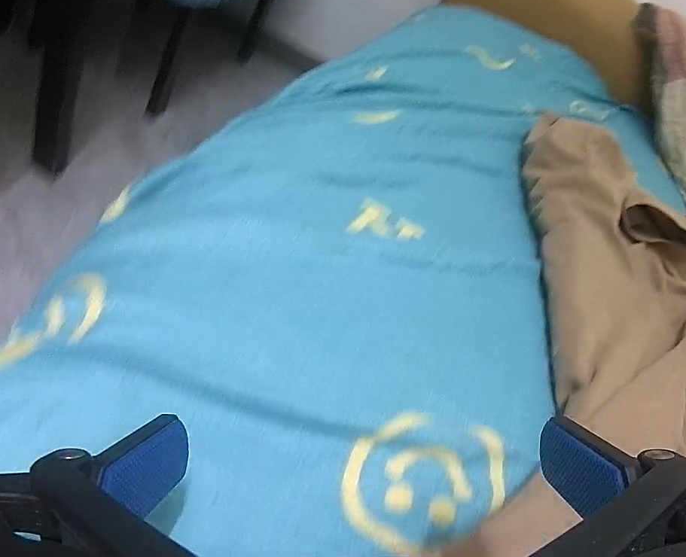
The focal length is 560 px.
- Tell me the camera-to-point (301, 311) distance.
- Approximately 26.9 cm
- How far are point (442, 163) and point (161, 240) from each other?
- Approximately 23.9 cm
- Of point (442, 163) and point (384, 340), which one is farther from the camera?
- Point (442, 163)
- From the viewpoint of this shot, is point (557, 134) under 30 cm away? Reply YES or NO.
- NO
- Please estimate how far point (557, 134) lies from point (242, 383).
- Approximately 37.2 cm
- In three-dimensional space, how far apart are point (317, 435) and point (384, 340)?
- Approximately 6.8 cm
